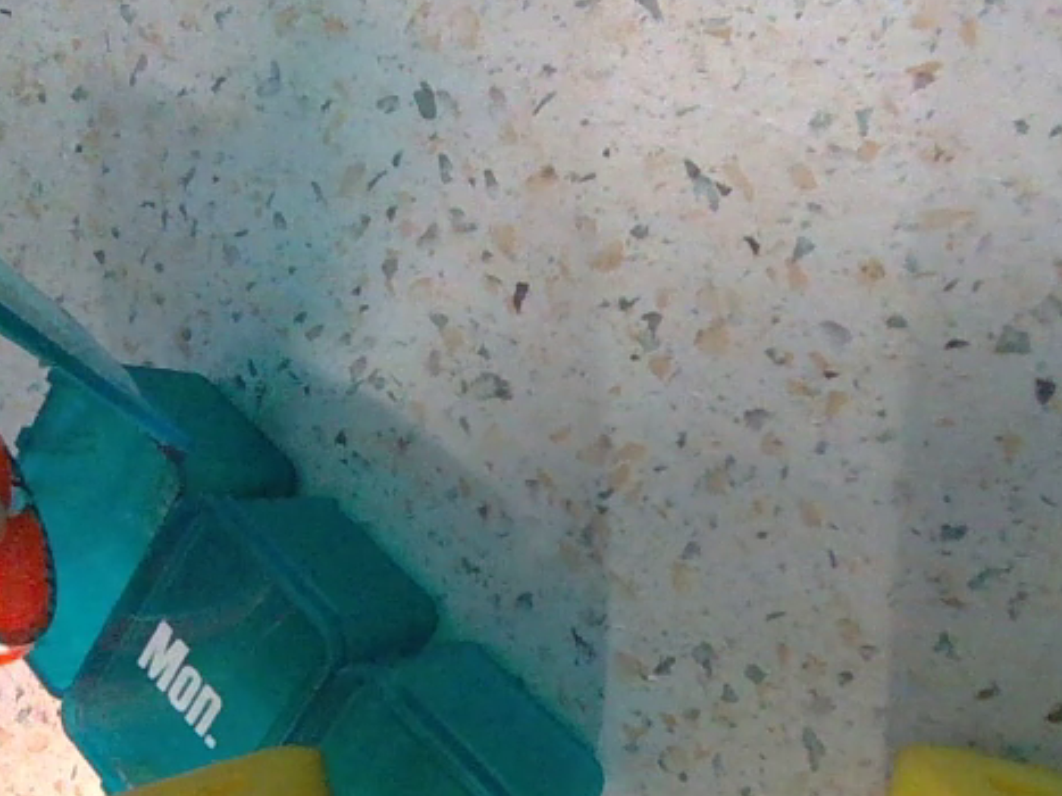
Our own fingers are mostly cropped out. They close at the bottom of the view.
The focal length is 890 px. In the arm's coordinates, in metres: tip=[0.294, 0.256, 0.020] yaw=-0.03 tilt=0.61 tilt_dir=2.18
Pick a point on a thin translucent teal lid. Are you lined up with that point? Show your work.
Thin translucent teal lid: pixel (3, 292)
Spot straight below the gripper: (649, 756)
Offset right in the picture ≈ -0.064 m
Offset up in the picture ≈ 0.054 m
Picture right, in the arm's axes = (cos(yaw), sin(yaw)) = (cos(-0.03), sin(-0.03)) = (1.000, -0.030)
Picture up, in the arm's axes = (-sin(yaw), cos(yaw)) = (0.030, 1.000)
Move = offset right · picture right + offset up · picture up = -0.064 · (1.000, -0.030) + 0.054 · (0.030, 1.000) = (-0.062, 0.056) m
New position = tip + move = (0.294, 0.256) + (-0.062, 0.056) = (0.232, 0.312) m
Length of the move = √((-0.062)² + 0.056²) = 0.084 m
Lined up (within 0.02 m)? 0.084 ≥ 0.02, so no
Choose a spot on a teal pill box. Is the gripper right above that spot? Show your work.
Teal pill box: pixel (301, 692)
Spot straight below the gripper: (649, 756)
Offset right in the picture ≈ -0.032 m
Offset up in the picture ≈ 0.009 m
Picture right, in the arm's axes = (cos(yaw), sin(yaw)) = (cos(-0.03), sin(-0.03)) = (1.000, -0.030)
Picture up, in the arm's axes = (-sin(yaw), cos(yaw)) = (0.030, 1.000)
Move = offset right · picture right + offset up · picture up = -0.032 · (1.000, -0.030) + 0.009 · (0.030, 1.000) = (-0.032, 0.010) m
New position = tip + move = (0.294, 0.256) + (-0.032, 0.010) = (0.262, 0.266) m
Length of the move = √((-0.032)² + 0.010²) = 0.034 m
Lined up (within 0.02 m)? 0.034 ≥ 0.02, so no
